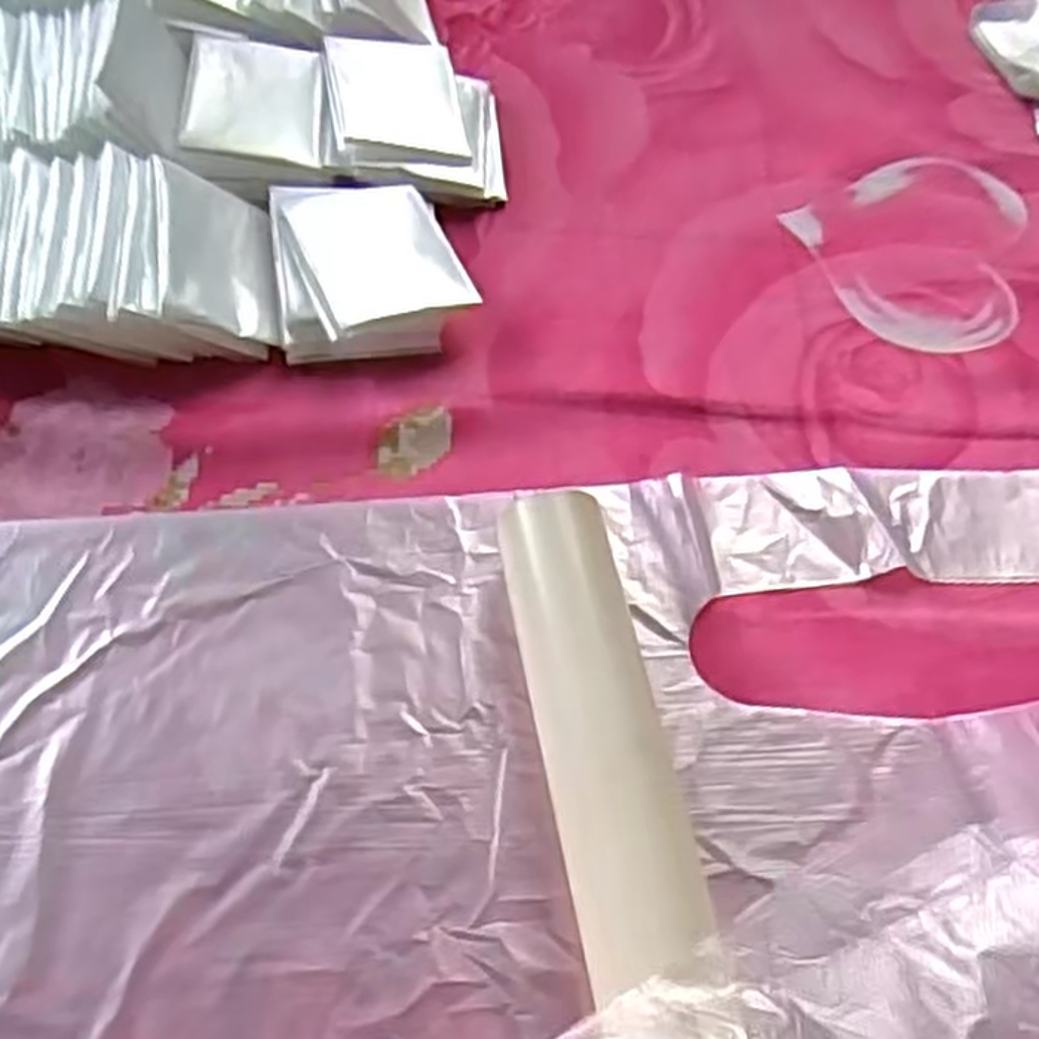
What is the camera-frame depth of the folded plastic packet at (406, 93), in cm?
50.2
